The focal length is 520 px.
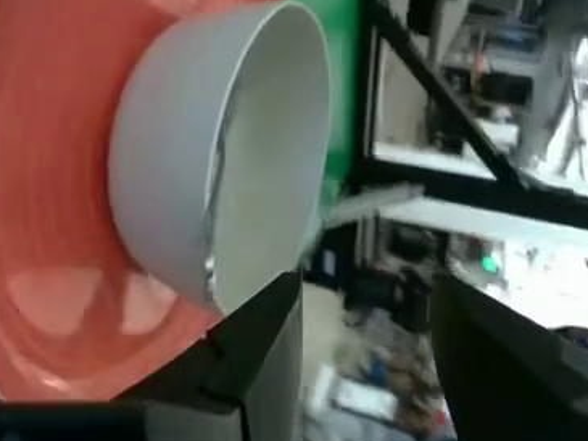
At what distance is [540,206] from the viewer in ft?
1.94

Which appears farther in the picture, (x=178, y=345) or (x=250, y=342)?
(x=178, y=345)

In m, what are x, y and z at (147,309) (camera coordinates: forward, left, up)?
(0.278, 0.076, -0.047)

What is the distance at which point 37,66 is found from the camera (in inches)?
7.03

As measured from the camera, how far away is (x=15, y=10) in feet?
0.53

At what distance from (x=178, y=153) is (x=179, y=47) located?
5.1 centimetres

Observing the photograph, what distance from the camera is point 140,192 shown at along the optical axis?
21.4cm

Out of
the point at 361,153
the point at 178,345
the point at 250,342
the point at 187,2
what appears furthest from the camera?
the point at 361,153

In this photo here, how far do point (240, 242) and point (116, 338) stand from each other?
96 millimetres

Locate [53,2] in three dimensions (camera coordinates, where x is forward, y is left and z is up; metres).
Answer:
(0.177, 0.081, 0.074)

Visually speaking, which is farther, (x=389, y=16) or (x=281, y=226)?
(x=389, y=16)

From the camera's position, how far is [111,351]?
255mm

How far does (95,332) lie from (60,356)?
0.03 meters

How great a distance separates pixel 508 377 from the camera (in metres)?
0.07

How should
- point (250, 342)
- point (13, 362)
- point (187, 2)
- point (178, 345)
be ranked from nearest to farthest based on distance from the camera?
1. point (250, 342)
2. point (13, 362)
3. point (187, 2)
4. point (178, 345)

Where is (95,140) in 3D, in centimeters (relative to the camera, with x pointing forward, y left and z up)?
(21.6, 8.1, 3.3)

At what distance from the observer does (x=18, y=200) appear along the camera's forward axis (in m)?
0.18

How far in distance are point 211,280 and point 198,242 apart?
0.061ft

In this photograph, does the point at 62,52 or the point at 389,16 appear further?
the point at 389,16

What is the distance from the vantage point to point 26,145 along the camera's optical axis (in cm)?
18.2

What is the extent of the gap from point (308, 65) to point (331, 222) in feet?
1.15

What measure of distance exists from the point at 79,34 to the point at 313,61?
148 mm

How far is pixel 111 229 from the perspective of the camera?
0.24m
